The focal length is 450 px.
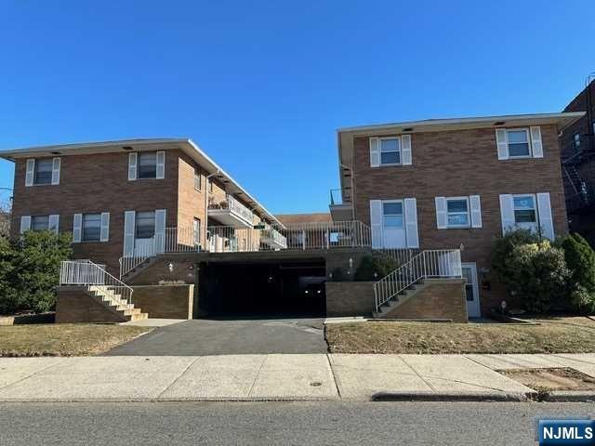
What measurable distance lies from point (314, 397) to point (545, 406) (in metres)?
3.04

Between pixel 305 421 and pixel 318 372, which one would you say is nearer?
pixel 305 421

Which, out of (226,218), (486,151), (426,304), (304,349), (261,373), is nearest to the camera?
(261,373)

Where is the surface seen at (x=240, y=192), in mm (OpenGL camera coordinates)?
(-3862, 2041, -30234)

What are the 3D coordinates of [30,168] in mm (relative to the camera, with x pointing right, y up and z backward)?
(-13034, 2652, -21828)

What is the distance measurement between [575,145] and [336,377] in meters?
25.1

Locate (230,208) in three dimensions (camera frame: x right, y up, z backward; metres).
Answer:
(-3.69, 0.79, -24.52)

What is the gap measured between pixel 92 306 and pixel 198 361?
27.8 ft

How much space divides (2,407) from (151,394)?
1.93 m

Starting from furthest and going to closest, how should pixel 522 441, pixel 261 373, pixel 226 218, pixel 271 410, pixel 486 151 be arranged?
pixel 226 218 > pixel 486 151 > pixel 261 373 > pixel 271 410 > pixel 522 441

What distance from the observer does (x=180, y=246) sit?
1986 centimetres

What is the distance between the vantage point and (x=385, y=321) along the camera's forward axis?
44.1ft

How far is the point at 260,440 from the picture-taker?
15.1ft

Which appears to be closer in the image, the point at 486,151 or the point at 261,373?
the point at 261,373

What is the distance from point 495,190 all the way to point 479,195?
28.5 inches

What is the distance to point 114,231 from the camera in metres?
20.6

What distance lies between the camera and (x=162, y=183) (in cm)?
2061

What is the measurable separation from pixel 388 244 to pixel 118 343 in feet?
38.1

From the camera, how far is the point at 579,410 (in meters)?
5.67

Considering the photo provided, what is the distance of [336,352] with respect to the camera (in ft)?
31.0

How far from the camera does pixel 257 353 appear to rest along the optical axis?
949 centimetres

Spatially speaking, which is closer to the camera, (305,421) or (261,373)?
(305,421)

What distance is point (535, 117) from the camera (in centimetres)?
1834
